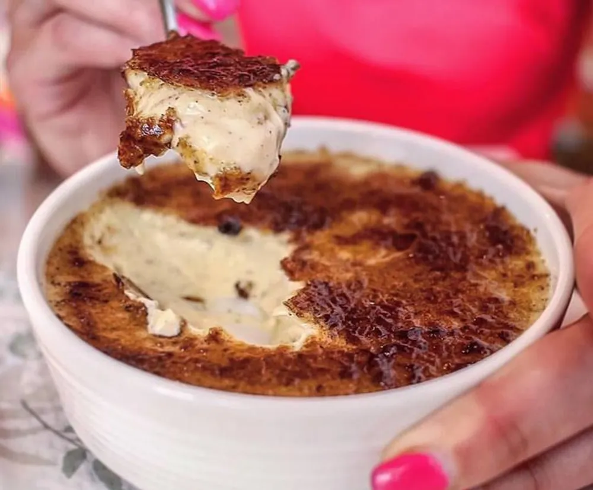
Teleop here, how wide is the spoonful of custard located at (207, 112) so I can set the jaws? 3.0 cm.
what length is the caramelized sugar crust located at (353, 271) 9.3 cm.
